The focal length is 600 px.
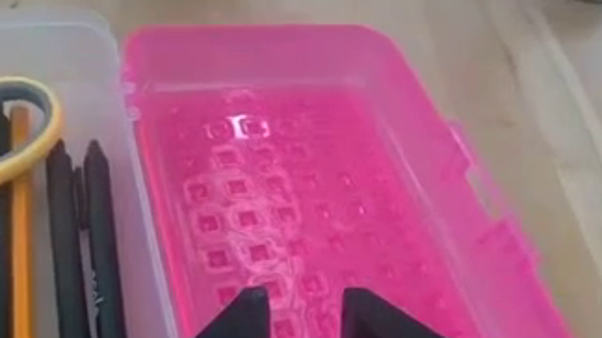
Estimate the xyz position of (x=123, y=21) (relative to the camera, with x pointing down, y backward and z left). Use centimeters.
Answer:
(-7.8, -31.9, 9.4)

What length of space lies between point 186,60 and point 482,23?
215 millimetres

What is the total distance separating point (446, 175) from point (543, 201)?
6.8 centimetres

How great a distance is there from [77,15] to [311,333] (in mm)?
207

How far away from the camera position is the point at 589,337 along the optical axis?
0.259m

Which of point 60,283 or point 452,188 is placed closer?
point 60,283

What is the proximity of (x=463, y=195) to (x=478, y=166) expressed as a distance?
0.014 meters

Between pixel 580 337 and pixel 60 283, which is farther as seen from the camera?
pixel 580 337

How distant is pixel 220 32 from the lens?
0.932ft

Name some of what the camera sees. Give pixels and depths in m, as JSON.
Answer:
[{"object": "pink lid", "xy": [309, 169], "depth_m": 0.277}]

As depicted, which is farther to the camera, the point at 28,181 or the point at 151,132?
the point at 151,132

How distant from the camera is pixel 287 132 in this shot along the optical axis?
29.0 centimetres

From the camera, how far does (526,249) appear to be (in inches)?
9.42

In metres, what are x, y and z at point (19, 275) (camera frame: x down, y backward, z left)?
(0.037, -0.198, 0.097)

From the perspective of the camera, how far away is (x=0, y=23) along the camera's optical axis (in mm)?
246

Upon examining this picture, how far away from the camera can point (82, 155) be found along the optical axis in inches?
9.47

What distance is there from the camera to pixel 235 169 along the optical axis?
266mm

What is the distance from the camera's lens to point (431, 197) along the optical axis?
0.278 meters
